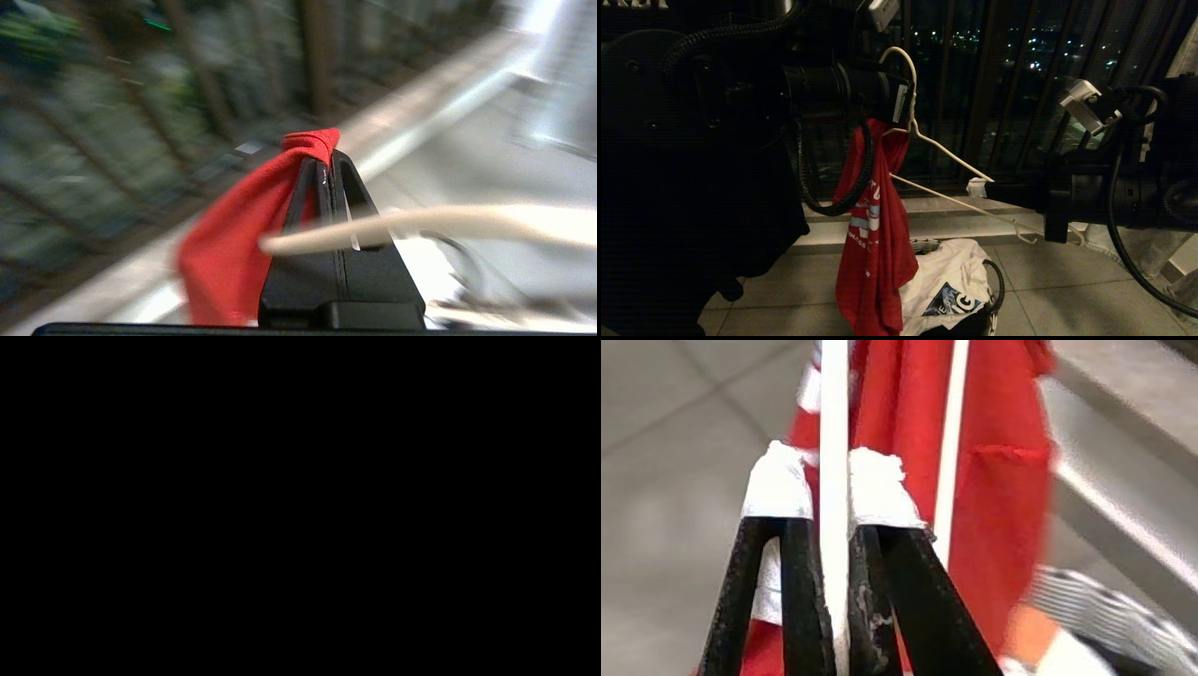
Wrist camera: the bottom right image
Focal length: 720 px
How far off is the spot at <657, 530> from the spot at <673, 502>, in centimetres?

about 5.5 centimetres

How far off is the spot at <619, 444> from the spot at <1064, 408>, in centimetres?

about 69.7 centimetres

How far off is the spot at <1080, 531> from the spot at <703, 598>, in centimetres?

about 53.5 centimetres

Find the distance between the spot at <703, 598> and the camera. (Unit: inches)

about 39.7 inches

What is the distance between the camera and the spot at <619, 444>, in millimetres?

about 1148 millimetres

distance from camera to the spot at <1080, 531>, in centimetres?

about 105.6 centimetres

